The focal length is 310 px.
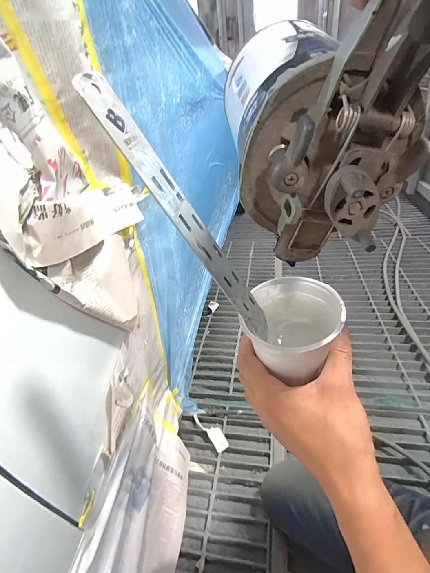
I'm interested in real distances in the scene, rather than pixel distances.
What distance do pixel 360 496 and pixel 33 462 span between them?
0.302 m

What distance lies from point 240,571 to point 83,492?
0.459 metres

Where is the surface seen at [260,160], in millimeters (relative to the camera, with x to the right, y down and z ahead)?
(30, -82, 202)

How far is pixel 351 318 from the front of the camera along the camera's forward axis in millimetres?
1234

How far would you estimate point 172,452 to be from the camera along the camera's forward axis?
697 millimetres

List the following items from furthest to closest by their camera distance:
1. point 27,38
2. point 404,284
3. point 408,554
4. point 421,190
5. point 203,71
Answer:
point 421,190
point 404,284
point 203,71
point 27,38
point 408,554

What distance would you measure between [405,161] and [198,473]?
0.854 m

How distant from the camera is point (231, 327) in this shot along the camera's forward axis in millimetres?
1261

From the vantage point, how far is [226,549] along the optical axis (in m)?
0.679

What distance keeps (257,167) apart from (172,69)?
1.962 feet

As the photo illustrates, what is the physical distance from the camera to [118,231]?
434mm

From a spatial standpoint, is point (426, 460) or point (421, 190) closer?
point (426, 460)

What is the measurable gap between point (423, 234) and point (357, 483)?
1.873 meters

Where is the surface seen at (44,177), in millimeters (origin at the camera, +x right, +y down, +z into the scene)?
(-162, -104, 297)

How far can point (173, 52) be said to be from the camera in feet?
2.145

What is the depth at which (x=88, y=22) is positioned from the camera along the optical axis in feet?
1.165

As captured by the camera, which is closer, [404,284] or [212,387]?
[212,387]

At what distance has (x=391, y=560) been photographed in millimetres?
186

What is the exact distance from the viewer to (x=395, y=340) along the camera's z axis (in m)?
1.106

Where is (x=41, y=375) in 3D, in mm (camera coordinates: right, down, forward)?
(-184, 94, 330)

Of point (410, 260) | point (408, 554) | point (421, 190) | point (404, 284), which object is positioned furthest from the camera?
point (421, 190)

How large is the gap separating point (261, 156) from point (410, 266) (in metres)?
1.554

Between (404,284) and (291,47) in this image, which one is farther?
(404,284)
